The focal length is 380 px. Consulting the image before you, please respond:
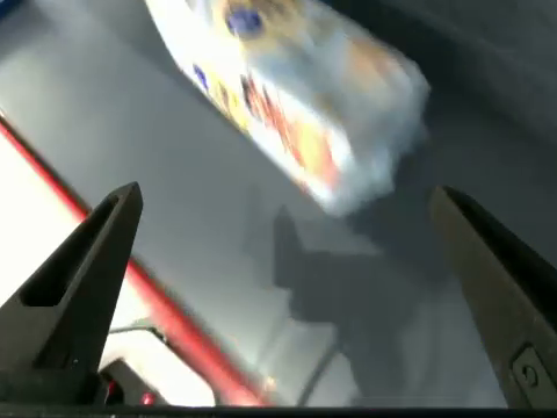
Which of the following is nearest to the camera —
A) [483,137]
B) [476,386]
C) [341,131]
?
[341,131]

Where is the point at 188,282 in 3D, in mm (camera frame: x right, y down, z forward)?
(-71, 58, 293)

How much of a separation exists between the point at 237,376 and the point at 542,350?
231 millimetres

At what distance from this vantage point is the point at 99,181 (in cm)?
32.6

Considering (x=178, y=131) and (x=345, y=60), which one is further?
(x=178, y=131)

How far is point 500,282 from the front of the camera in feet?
0.294

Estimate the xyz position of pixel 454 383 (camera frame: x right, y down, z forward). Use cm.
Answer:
(11.7, 11.7, 26.0)

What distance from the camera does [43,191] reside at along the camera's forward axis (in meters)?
0.337

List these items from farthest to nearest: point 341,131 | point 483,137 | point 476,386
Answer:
point 483,137 > point 476,386 > point 341,131

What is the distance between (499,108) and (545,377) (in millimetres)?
291

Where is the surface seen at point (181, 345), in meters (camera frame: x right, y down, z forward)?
(-0.074, 0.104, 0.286)

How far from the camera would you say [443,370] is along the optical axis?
10.34 inches

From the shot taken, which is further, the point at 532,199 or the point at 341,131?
the point at 532,199

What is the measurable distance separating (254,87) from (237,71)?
16 millimetres

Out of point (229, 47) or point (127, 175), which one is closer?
point (229, 47)

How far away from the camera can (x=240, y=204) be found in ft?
1.016

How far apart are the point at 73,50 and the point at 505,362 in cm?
44.1

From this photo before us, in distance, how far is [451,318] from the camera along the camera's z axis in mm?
273

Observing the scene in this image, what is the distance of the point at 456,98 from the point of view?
326 millimetres

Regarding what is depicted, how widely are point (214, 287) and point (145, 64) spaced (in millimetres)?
230

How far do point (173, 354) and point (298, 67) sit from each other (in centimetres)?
22.5

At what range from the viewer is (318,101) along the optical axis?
0.214 m

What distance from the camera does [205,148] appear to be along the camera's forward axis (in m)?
0.328
